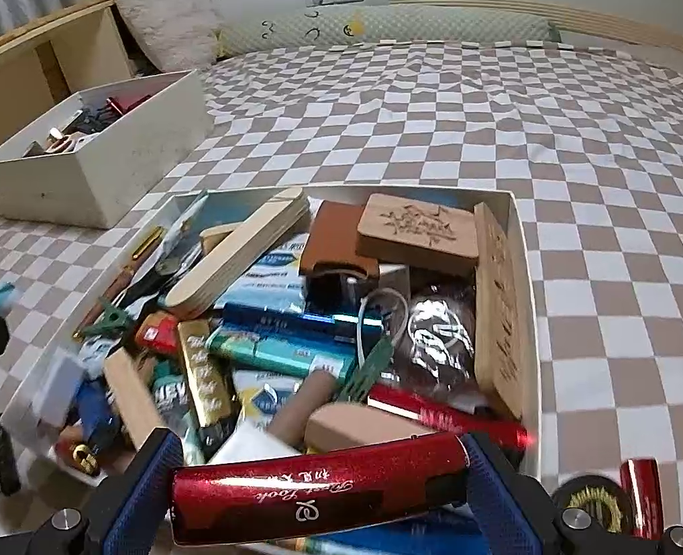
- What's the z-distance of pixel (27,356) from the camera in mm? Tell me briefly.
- Roughly 298 millimeters from the viewpoint.
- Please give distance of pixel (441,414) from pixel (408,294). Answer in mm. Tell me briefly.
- Just about 77 millimeters.
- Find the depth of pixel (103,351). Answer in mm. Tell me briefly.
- The depth is 233 millimeters.
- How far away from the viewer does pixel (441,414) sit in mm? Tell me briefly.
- Somewhere near 181 millimeters.
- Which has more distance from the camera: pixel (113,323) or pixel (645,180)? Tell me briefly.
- That would be pixel (645,180).
